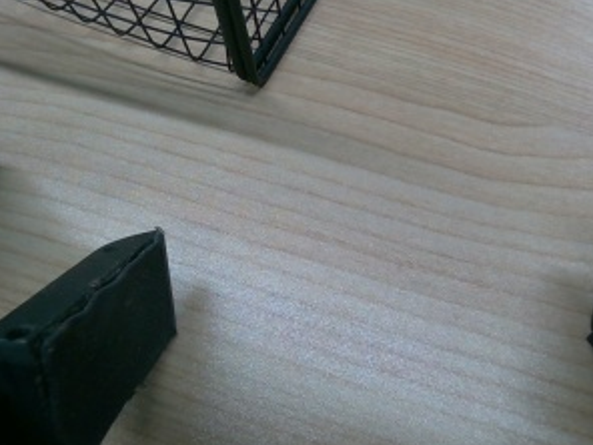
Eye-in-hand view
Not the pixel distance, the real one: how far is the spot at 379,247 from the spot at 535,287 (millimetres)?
around 37 millimetres
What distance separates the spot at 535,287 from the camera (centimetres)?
around 9.5 centimetres
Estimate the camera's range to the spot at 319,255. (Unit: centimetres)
around 10.5 centimetres
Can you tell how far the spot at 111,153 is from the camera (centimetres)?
around 12.5 centimetres
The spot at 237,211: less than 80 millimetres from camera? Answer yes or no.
no
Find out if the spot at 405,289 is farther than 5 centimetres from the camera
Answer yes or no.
yes
